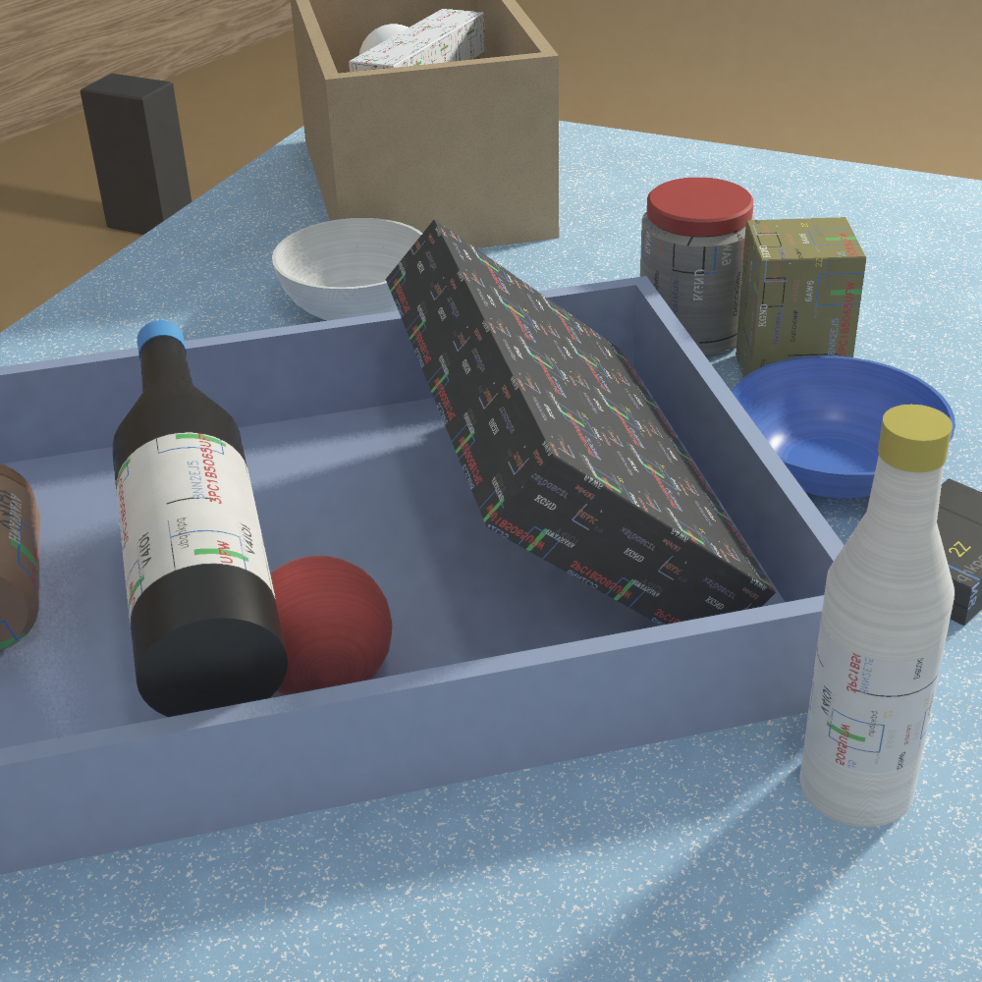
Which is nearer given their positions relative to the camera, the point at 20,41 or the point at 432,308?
the point at 432,308

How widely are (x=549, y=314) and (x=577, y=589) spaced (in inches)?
8.08

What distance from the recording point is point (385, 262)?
126.2 cm

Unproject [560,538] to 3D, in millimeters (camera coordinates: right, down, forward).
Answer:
(37, 26, 783)

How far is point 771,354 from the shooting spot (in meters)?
1.077

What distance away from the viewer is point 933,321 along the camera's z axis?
46.80 inches

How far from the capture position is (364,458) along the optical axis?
104.4cm

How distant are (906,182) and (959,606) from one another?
2.182ft

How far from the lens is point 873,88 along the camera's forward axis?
3904mm

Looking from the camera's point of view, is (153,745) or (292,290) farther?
(292,290)

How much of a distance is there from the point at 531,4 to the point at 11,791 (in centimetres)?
424.3

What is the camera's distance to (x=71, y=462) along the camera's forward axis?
3.448ft

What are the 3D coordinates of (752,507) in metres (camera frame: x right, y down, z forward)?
(0.167, 0.010, 0.929)

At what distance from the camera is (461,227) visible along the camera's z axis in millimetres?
1308

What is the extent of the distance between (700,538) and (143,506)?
30.9cm

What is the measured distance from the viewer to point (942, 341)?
1162mm

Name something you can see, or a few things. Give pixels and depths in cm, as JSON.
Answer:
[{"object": "box", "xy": [567, 440], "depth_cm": 79.0}, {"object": "jar", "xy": [698, 254], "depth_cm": 109.4}]

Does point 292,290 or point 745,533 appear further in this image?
point 292,290
